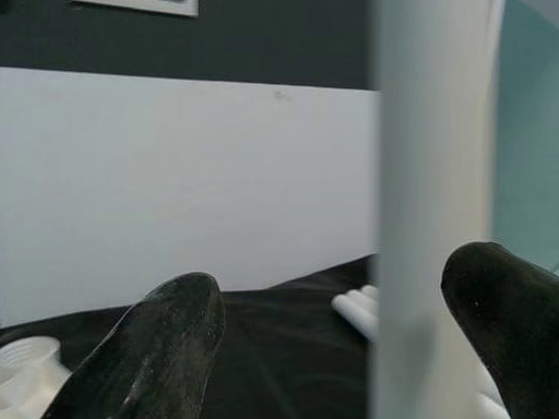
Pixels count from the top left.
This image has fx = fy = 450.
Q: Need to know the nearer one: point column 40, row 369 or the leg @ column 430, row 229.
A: leg @ column 430, row 229
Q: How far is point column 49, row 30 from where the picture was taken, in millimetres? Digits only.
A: 573
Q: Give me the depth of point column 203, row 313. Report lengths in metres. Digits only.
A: 0.087
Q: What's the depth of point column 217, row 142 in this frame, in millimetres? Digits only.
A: 701
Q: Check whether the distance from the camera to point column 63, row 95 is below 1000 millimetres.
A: yes
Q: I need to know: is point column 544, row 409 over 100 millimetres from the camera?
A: no
